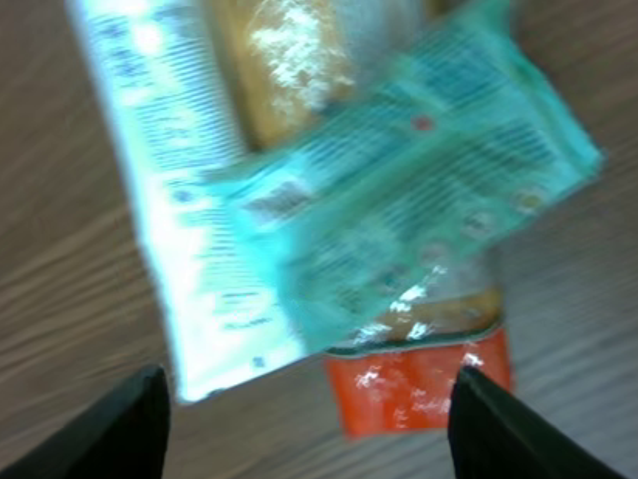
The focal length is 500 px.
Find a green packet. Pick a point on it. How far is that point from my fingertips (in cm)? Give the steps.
Where the fingertips would meet: at (305, 393), depth ≈ 9.5 cm
Green packet: at (367, 205), depth ≈ 17.5 cm
Forward = object depth - fingertip depth = 17.5 - 9.5 = 8.0 cm
Right of the fingertips ≈ 2.1 cm
Down from the fingertips ≈ -3.6 cm
Straight-line distance = √(forward² + right² + down²) = √(8.0² + 2.1² + (-3.6)²) = 9.0 cm
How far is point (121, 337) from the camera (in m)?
0.276
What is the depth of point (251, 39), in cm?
18.9
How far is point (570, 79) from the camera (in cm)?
20.3
